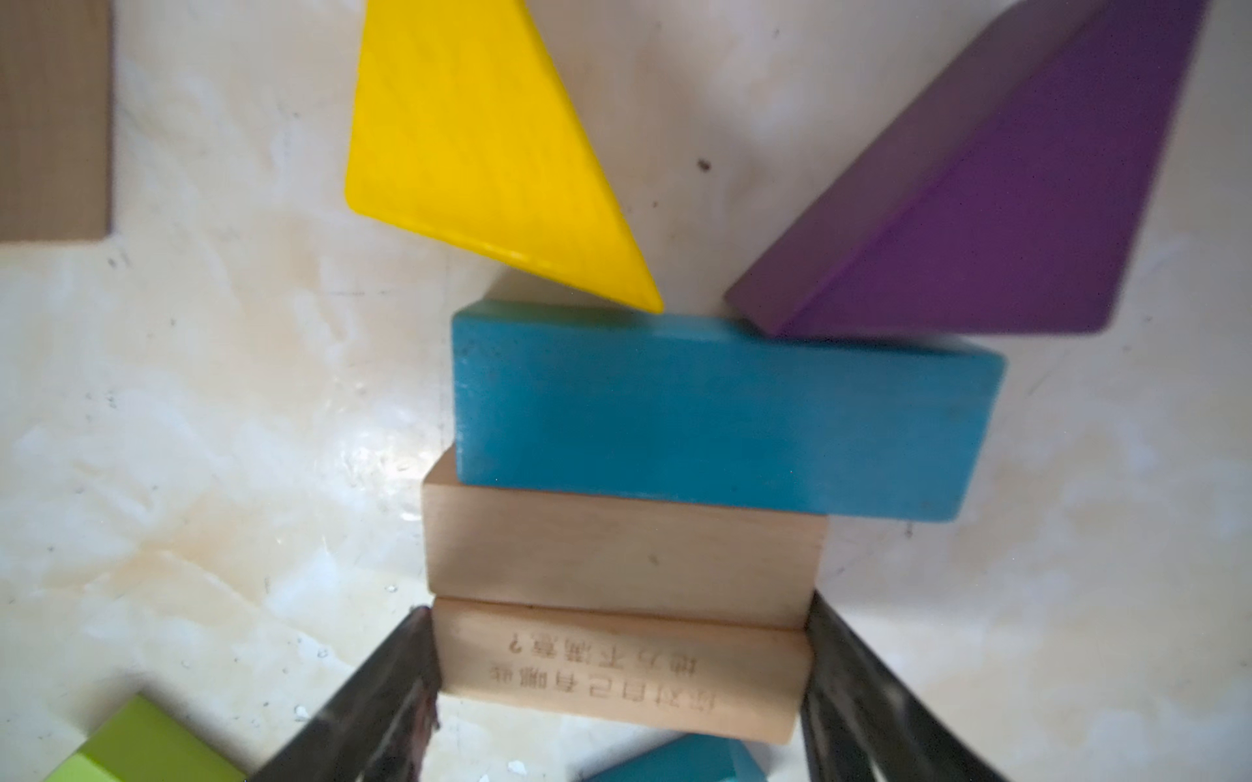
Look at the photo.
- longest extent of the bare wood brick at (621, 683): 7.2 centimeters
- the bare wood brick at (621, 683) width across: 2.2 centimeters
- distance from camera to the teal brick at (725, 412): 7.3 centimeters
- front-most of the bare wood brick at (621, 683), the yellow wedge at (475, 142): the yellow wedge
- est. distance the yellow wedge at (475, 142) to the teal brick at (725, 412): 5.1 centimeters
